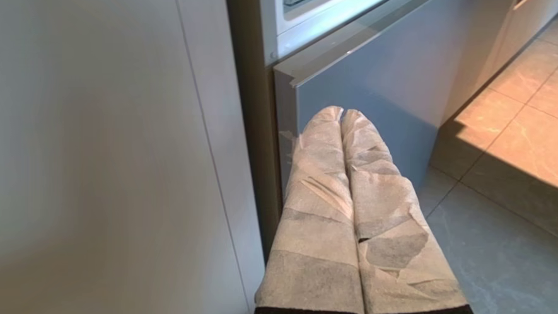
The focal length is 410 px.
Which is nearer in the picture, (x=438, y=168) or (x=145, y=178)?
(x=145, y=178)

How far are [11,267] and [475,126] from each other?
157.5 centimetres

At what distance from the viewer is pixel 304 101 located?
571 millimetres

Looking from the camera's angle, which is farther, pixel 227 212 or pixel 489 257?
pixel 489 257

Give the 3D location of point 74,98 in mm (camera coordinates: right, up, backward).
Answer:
(-195, 56, -403)

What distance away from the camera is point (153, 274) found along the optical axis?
0.647 m

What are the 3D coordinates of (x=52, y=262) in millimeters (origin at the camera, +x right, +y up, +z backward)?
(-272, -127, -516)

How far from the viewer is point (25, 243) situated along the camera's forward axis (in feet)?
1.564

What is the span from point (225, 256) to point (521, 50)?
187.4 cm

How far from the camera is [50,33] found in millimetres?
356

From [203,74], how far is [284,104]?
0.126m

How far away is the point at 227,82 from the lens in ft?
1.860

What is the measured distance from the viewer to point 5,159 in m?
0.402

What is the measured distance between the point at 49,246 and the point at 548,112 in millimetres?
1825

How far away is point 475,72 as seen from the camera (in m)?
1.445

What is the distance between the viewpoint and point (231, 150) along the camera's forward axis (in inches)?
25.52

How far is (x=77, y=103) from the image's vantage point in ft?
1.337

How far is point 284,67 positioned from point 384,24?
208mm

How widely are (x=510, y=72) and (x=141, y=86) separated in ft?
6.087

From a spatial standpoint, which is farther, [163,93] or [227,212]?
[227,212]

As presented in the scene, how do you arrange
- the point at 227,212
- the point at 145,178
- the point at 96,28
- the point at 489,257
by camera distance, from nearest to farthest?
1. the point at 96,28
2. the point at 145,178
3. the point at 227,212
4. the point at 489,257

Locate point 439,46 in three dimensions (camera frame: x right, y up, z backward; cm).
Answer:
(34.6, 23.9, -85.7)

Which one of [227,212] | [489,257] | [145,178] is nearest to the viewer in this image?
[145,178]
